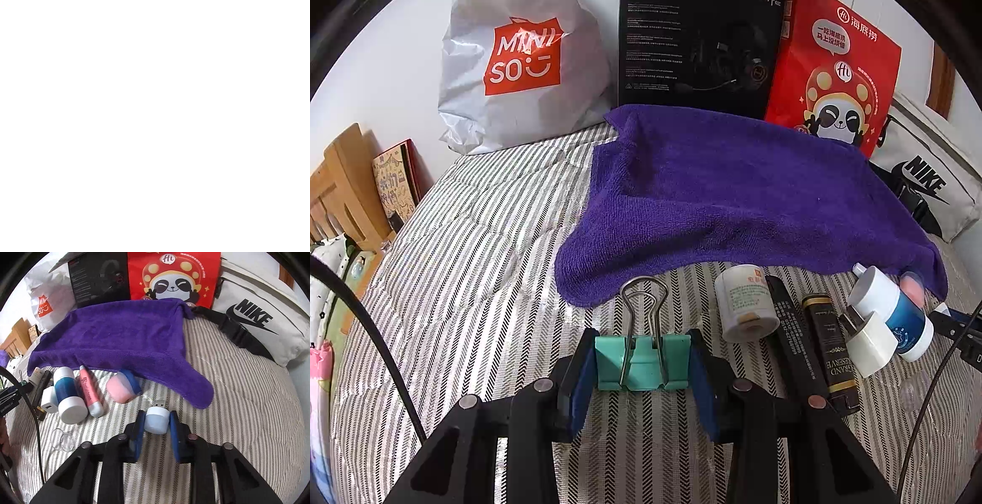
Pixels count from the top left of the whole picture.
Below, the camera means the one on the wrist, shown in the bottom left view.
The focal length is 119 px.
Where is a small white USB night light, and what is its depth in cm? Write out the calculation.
Pixel: (157, 420)
Endpoints: (146, 414), (169, 418)
Size in pixels = sqrt((169 - 146)**2 + (418 - 414)**2) = 23 px
Physical size ~ 2.2 cm
Distance = focal length * physical size / size in pixels = 119 * 2.2 / 23 = 11.4 cm
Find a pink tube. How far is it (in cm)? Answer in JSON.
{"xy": [90, 391], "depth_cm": 13.0}
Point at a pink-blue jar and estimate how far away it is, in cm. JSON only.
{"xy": [122, 388], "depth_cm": 12.7}
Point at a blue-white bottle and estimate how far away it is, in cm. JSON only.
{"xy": [66, 395], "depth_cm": 10.3}
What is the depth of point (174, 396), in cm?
14.0
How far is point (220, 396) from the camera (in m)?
0.14
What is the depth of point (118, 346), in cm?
18.6
